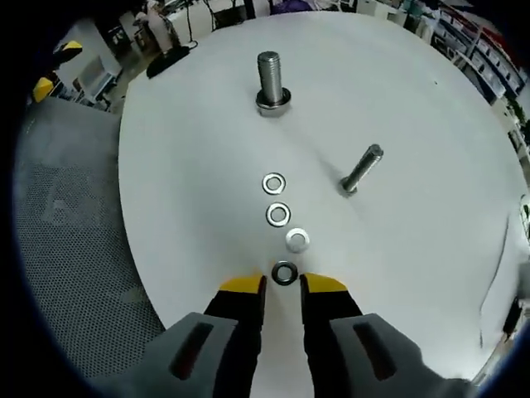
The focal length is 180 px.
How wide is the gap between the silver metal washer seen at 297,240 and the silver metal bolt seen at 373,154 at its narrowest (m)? 0.045
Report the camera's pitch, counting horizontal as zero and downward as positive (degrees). 72
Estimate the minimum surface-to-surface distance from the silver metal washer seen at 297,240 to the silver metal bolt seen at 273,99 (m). 0.109
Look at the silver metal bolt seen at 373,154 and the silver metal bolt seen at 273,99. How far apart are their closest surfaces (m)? 0.085
